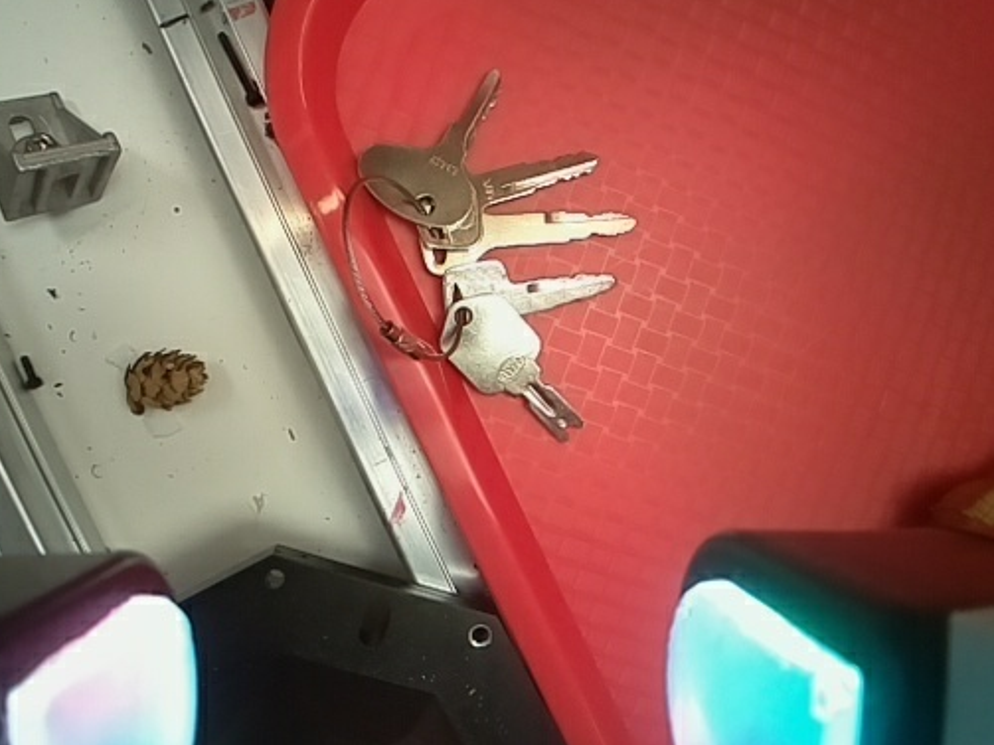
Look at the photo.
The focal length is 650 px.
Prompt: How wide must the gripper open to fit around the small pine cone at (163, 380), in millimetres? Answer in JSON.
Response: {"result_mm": 25}

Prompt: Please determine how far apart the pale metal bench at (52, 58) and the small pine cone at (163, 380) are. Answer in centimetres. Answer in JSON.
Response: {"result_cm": 11.1}

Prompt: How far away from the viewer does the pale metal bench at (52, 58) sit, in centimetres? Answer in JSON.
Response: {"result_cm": 20.2}

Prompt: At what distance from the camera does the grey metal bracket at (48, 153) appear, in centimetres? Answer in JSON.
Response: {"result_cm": 17.1}

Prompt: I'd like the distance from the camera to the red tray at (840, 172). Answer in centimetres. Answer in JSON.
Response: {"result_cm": 19.8}

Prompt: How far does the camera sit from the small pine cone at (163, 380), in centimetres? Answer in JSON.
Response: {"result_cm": 19.9}

